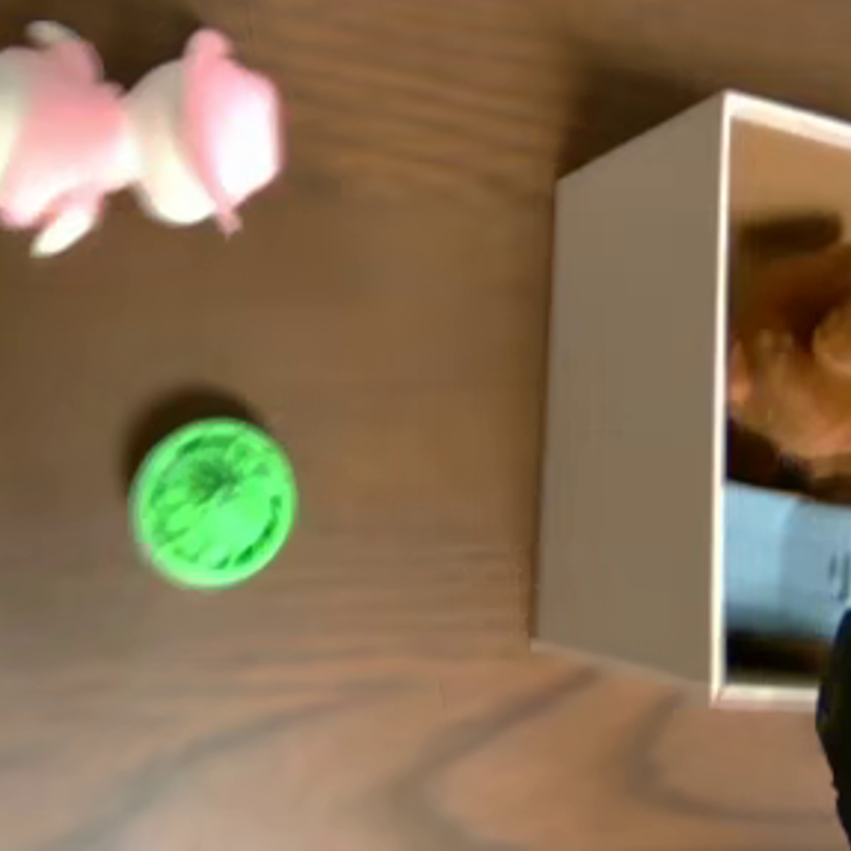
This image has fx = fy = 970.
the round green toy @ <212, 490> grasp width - 5.2 centimeters
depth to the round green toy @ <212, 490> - 30.8 centimeters
